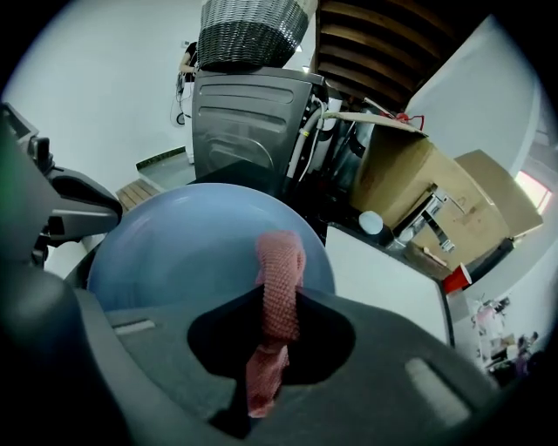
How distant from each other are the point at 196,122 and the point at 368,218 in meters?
0.75

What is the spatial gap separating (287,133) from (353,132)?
1084mm

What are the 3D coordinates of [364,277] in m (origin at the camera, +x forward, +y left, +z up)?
(0.193, -0.149, -0.095)

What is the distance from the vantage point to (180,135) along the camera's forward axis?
1.41 m

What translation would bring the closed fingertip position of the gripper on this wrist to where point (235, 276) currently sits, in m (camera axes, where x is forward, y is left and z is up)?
(0.034, 0.039, -0.010)

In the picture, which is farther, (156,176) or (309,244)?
(156,176)

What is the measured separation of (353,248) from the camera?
0.23 meters

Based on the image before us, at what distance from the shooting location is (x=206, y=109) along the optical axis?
415 mm

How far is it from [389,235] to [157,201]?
479mm

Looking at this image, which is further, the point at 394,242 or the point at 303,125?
the point at 303,125

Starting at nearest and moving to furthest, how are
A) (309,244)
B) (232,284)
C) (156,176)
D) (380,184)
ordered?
(232,284) → (309,244) → (380,184) → (156,176)

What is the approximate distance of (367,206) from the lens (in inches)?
15.58

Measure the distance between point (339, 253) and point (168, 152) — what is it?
86.73 inches

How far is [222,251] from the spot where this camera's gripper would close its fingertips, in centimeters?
8.1

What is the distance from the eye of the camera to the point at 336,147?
139.1 centimetres

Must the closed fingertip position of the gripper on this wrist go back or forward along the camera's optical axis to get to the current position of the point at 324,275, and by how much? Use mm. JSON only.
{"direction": "forward", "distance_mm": 23}

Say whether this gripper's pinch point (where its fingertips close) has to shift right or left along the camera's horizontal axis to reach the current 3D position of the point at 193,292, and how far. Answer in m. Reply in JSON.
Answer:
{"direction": "left", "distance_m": 0.080}

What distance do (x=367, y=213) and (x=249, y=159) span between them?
17.70 inches

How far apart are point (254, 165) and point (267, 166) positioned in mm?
144

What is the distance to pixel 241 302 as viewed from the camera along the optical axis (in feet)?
0.24

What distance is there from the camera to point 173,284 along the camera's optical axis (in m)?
0.11

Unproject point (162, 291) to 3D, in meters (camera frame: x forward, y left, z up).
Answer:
(0.104, 0.120, -0.074)

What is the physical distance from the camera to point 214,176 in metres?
0.27

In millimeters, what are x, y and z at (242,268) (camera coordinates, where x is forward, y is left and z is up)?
(149, 40, -56)

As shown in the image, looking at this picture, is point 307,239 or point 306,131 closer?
point 307,239

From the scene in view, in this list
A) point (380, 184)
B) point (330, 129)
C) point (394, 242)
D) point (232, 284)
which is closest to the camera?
point (232, 284)

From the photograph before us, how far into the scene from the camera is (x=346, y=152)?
41.71 inches
